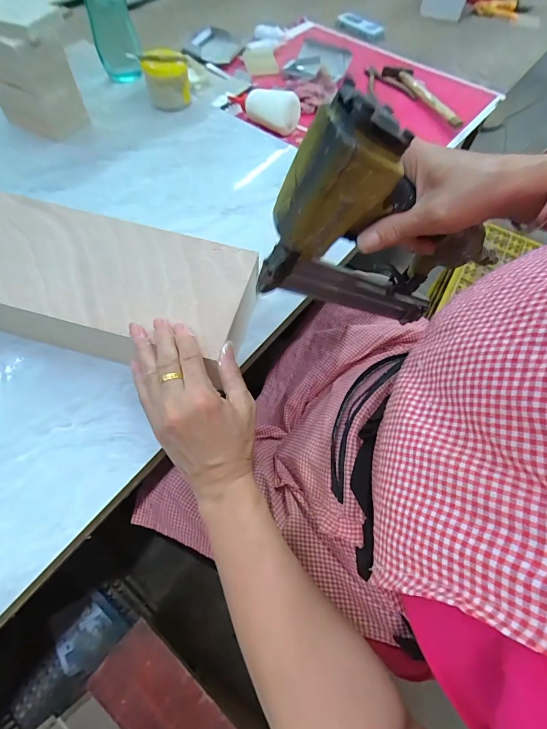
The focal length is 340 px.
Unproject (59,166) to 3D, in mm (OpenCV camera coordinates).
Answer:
(-345, -320, 541)

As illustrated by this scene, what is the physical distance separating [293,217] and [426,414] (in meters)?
0.167

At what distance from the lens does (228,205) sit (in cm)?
52.2

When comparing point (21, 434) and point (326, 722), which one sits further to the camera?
point (21, 434)

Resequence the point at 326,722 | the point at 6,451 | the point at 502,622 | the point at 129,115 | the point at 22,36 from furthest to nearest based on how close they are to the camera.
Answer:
the point at 129,115 > the point at 22,36 > the point at 6,451 > the point at 326,722 > the point at 502,622

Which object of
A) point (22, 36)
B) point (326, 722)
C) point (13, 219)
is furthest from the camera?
point (22, 36)

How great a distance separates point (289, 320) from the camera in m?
0.444

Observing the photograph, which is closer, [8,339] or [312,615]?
[312,615]

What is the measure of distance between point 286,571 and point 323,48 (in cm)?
104.9

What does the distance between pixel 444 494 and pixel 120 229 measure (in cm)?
39.5

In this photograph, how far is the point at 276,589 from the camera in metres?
0.231

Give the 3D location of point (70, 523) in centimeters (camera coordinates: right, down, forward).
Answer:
(-18.7, 14.6, 31.4)

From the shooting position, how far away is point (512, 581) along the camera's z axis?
0.389 ft

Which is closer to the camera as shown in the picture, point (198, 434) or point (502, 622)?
point (502, 622)

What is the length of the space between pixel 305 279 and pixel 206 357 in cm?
11.9

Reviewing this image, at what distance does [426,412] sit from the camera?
7.28 inches

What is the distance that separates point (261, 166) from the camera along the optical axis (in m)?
0.560

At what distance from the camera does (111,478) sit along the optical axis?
33.0cm

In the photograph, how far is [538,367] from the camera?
13.6 centimetres

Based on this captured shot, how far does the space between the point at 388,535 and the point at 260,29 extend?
108.1 centimetres

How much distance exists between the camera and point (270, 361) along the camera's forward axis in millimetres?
606

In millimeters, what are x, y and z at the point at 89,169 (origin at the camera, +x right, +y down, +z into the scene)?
(-292, -309, 533)

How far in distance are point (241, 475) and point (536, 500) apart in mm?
210
